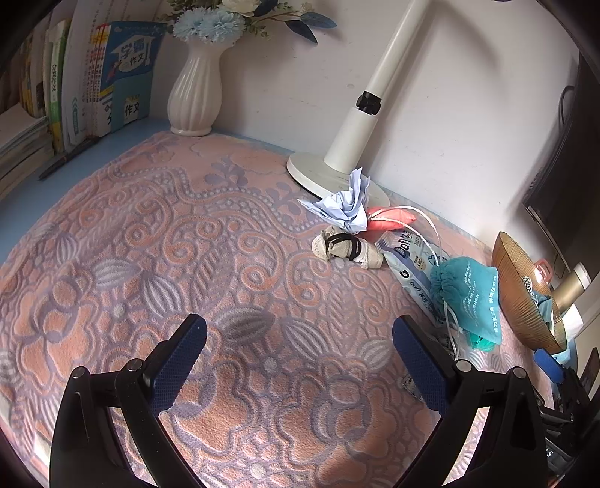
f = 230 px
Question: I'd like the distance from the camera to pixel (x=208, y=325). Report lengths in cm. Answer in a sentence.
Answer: That's 12.6 centimeters.

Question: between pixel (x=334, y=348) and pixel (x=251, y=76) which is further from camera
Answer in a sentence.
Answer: Pixel (x=251, y=76) is deeper.

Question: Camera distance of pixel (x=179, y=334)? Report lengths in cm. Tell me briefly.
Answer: 8.1 centimeters, roughly.

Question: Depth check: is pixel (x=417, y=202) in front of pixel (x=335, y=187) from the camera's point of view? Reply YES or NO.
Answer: NO

